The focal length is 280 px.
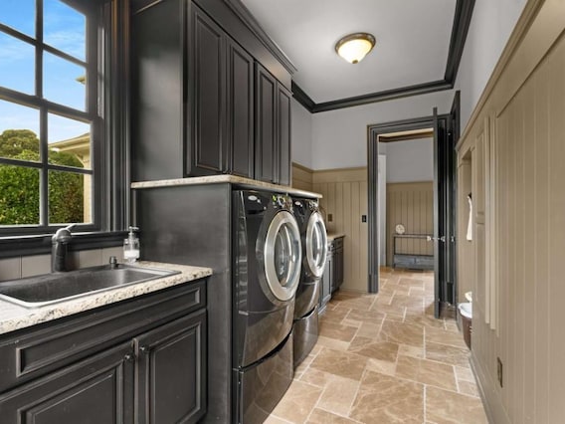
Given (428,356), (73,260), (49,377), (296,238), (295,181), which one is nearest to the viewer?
(49,377)

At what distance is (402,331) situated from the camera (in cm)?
303

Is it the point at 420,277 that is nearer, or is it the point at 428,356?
the point at 428,356

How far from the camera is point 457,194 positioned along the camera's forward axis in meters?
3.32

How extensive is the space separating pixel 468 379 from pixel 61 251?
2.85 m

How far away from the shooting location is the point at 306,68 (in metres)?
3.51

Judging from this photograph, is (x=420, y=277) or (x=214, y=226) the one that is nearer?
(x=214, y=226)

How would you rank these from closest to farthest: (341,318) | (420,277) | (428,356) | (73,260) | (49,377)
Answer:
(49,377) → (73,260) → (428,356) → (341,318) → (420,277)

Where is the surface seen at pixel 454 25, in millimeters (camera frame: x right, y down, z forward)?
(1603, -1751, 2744)

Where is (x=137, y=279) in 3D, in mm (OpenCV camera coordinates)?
(-844, 390, 1617)

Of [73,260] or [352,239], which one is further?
[352,239]

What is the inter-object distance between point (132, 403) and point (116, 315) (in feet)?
1.34

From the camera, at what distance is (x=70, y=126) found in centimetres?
170

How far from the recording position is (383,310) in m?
3.67

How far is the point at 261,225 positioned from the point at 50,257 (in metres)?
1.16

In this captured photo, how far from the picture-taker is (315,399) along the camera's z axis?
1.95 m

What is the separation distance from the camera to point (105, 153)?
1835 mm

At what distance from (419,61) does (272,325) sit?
3.37 metres

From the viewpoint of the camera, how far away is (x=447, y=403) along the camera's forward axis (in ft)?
6.30

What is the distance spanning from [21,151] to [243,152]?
4.49ft

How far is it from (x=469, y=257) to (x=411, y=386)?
1253 mm

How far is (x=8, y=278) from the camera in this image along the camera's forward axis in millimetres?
1319

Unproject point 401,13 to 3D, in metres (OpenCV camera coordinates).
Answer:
(1.05, -1.76, 2.57)
